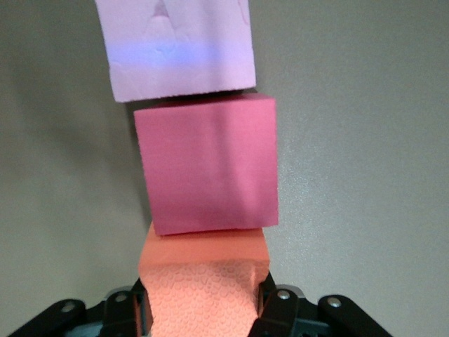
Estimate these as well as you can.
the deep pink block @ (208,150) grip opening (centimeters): 5.8
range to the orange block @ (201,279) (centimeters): 12.0
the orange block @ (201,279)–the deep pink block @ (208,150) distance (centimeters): 5.7
